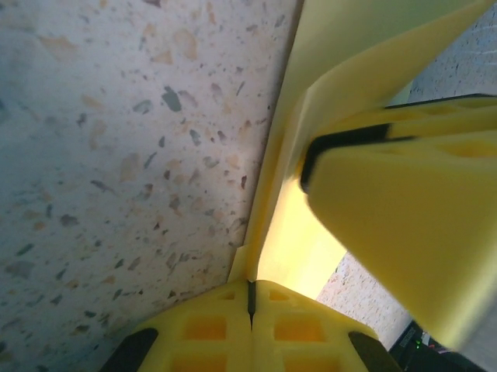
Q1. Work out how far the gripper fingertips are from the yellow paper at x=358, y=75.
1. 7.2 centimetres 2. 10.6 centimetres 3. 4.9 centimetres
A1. 1

